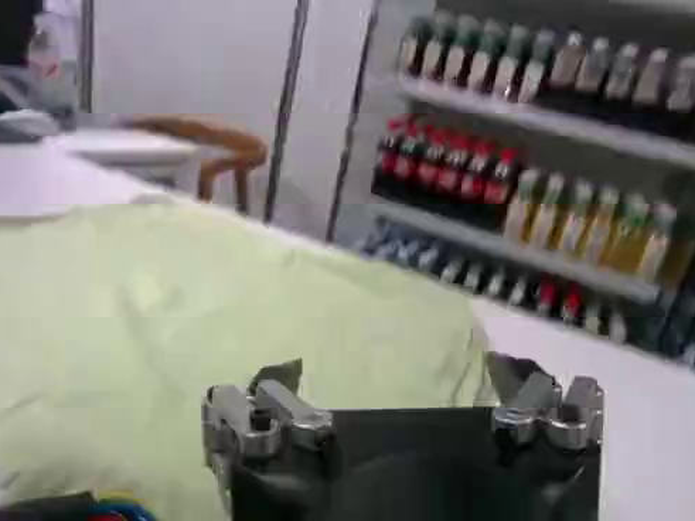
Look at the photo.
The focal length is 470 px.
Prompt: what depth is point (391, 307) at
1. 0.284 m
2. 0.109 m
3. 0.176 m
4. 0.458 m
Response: 4.

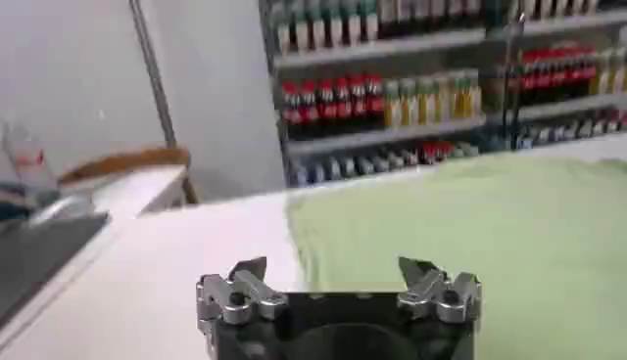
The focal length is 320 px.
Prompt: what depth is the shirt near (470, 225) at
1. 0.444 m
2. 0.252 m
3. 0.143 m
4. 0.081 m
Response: 1.

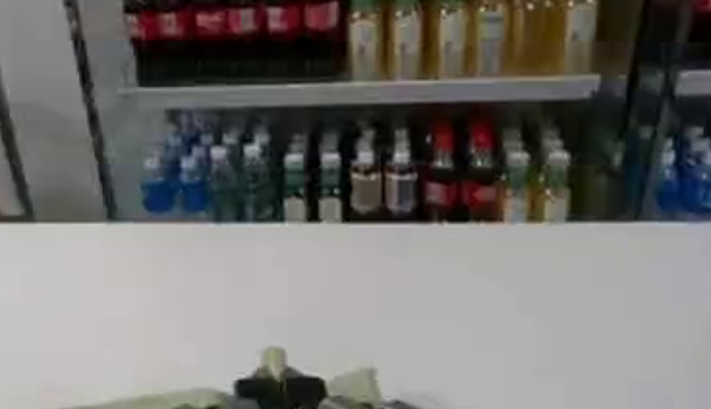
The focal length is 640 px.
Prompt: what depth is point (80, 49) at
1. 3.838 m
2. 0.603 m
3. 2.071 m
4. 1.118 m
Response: 4.

